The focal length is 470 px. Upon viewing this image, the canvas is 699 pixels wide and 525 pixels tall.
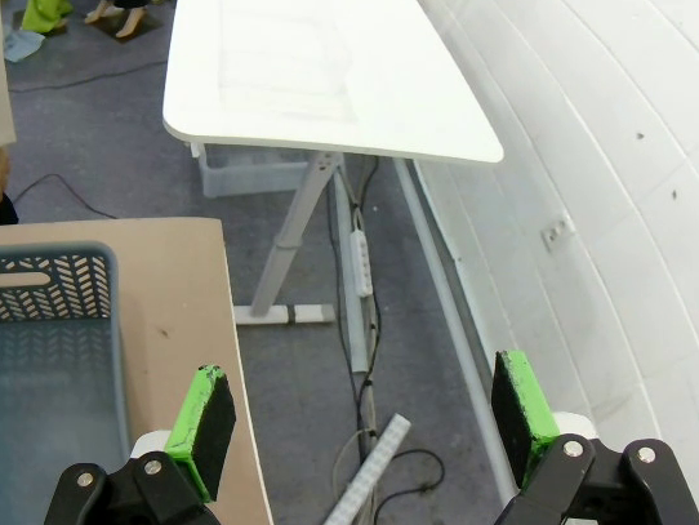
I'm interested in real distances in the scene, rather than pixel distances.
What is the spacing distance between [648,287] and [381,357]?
977 millimetres

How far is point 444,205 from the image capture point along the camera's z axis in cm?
180.9

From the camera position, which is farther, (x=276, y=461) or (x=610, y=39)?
(x=276, y=461)

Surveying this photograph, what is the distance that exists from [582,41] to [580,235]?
54.2 centimetres

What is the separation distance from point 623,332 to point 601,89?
62.7cm

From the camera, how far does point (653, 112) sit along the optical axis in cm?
89.5

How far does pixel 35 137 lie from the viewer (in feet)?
5.421

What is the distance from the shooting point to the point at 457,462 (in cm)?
152.1

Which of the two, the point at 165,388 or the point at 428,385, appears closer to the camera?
the point at 165,388

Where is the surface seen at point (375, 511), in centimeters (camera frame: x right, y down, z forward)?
(7.5, 79.2, 134.7)

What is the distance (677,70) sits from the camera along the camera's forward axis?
811 millimetres

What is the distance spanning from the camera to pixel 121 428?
0.287 metres

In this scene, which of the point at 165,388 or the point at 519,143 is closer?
the point at 165,388

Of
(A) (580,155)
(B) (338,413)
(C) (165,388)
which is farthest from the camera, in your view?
(B) (338,413)

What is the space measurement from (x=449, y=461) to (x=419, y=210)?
107.6 cm

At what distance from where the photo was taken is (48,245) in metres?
0.305

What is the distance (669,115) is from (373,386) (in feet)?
4.106

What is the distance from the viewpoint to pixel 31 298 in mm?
357

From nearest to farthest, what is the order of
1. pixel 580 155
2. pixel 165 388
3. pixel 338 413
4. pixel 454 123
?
pixel 165 388 → pixel 454 123 → pixel 580 155 → pixel 338 413

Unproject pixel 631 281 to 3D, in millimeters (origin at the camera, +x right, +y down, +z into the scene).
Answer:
(682, 47, 994)

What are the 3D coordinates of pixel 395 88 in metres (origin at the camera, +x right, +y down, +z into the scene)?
(0.072, -0.283, 0.723)

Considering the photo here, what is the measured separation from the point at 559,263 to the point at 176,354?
1101mm

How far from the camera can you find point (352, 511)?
51.85 inches
